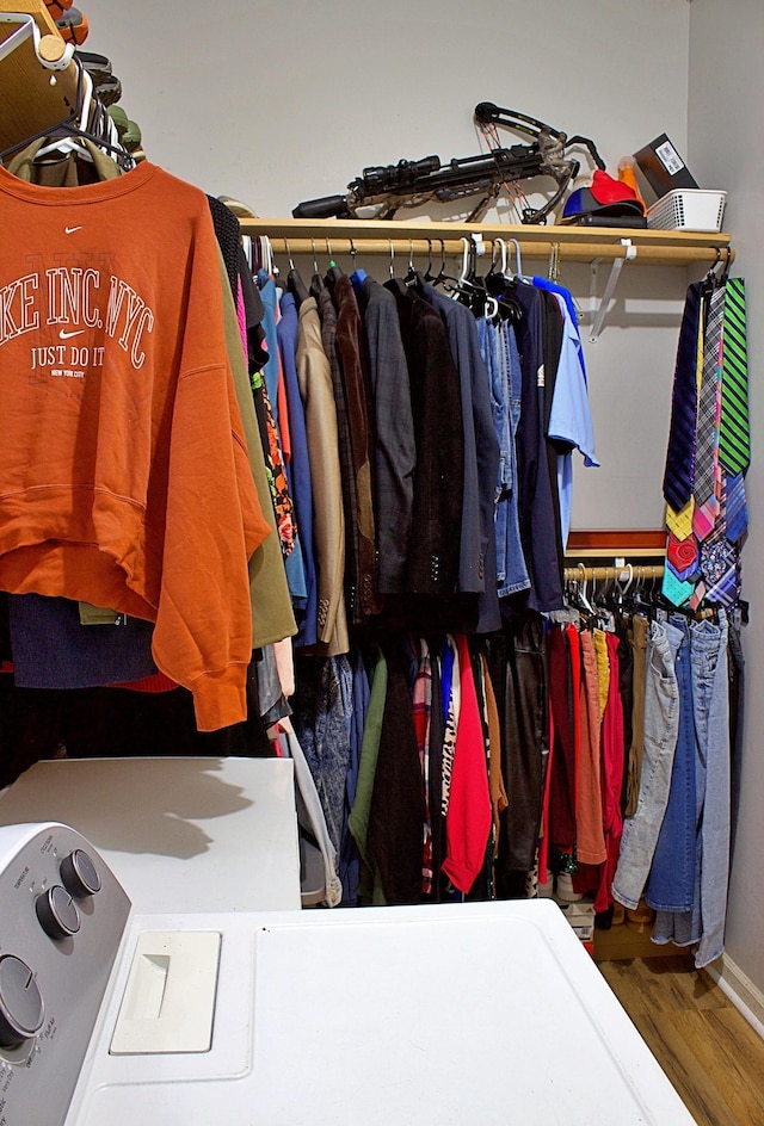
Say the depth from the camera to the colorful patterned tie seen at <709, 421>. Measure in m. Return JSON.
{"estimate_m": 2.36}
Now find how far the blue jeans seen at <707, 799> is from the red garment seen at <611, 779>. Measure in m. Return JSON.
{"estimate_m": 0.25}
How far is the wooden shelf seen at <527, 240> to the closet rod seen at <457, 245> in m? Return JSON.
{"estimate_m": 0.23}
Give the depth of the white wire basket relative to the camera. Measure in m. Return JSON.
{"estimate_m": 2.37}
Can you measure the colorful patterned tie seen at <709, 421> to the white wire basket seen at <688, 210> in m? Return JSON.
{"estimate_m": 0.58}
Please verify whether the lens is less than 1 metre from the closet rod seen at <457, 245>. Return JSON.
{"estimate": false}
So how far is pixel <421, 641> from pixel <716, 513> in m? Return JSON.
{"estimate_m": 0.88}
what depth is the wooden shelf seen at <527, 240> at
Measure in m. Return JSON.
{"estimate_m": 2.40}
